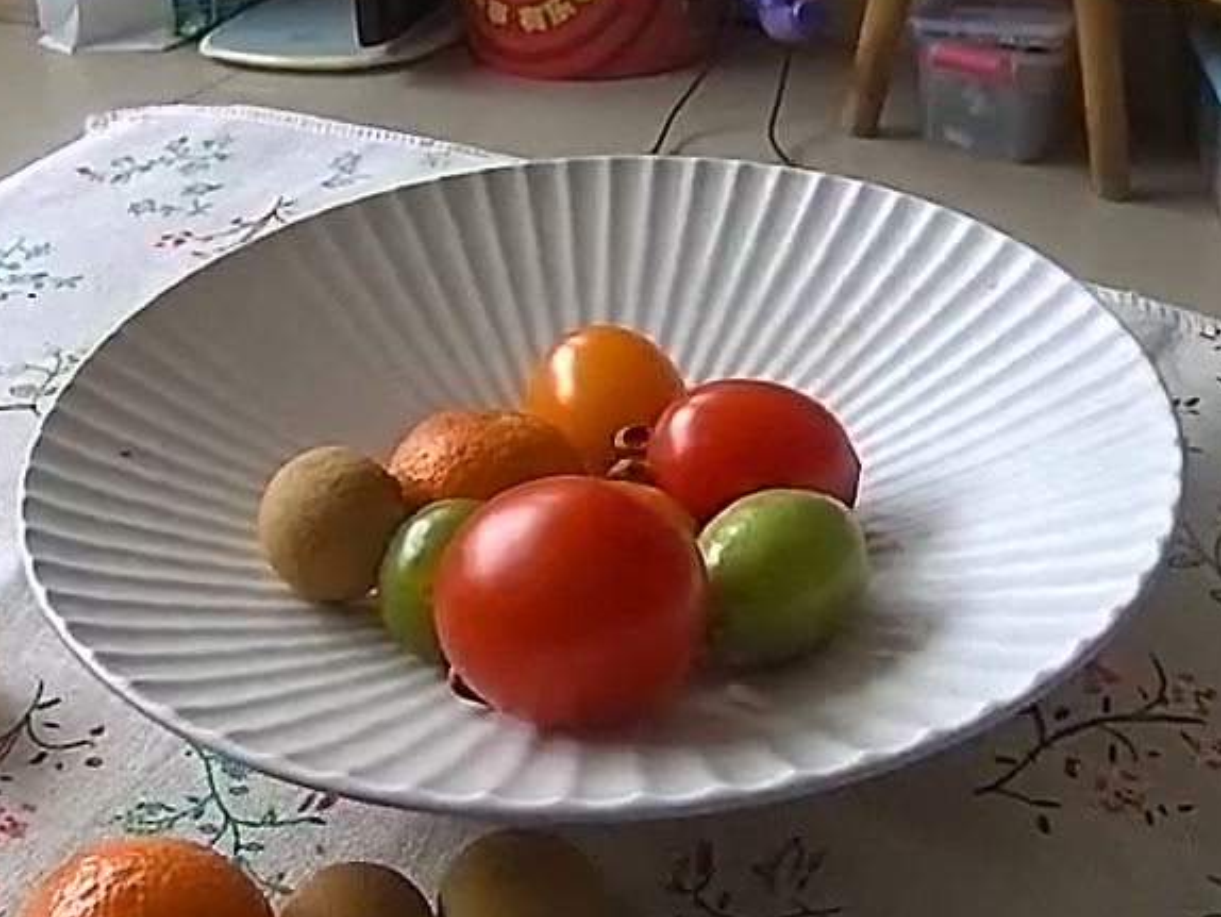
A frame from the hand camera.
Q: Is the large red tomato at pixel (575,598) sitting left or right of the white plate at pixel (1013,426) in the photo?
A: left
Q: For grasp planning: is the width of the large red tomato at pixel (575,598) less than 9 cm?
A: yes
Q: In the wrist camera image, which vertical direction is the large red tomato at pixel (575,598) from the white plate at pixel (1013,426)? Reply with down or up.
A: down
